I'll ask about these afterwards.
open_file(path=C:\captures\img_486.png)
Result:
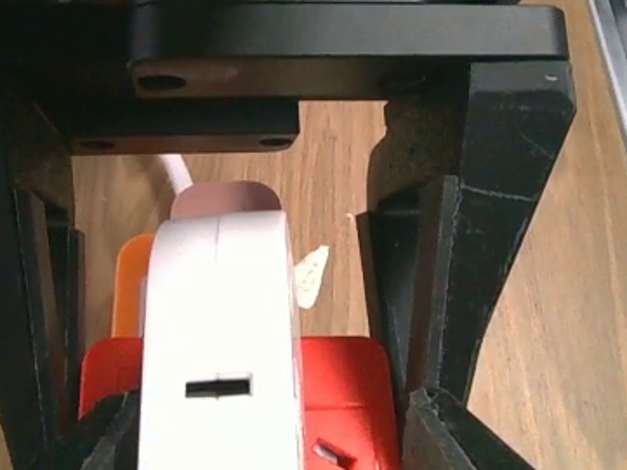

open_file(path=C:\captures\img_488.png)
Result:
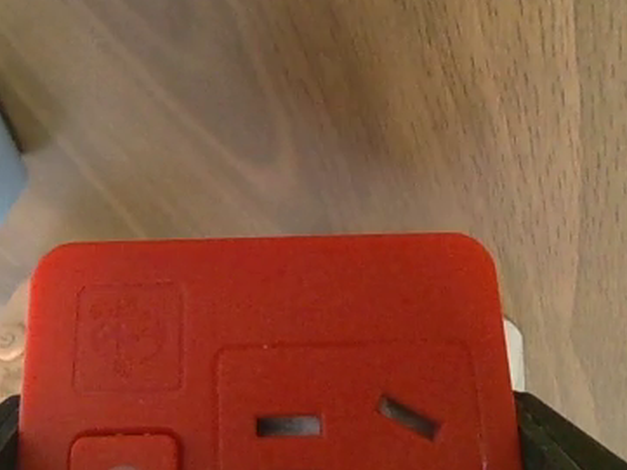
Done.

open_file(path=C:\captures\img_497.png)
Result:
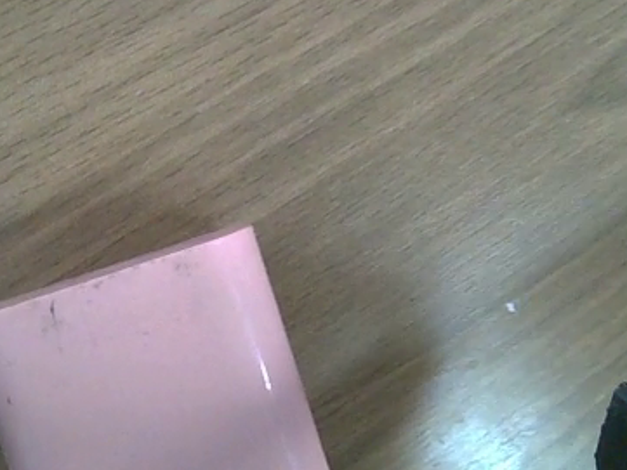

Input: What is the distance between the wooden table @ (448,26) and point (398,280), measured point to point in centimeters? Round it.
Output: About 5 centimeters
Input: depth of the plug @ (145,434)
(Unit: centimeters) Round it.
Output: About 9 centimeters
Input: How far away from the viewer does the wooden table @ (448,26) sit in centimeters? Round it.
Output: About 13 centimeters
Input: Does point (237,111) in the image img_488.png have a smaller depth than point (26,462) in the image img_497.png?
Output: No
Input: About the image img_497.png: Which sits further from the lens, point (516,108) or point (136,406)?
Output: Point (516,108)
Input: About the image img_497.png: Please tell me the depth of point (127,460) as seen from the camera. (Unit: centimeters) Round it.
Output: About 9 centimeters
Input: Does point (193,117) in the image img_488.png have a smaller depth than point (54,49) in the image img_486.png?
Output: No
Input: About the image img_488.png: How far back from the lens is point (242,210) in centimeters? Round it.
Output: About 16 centimeters
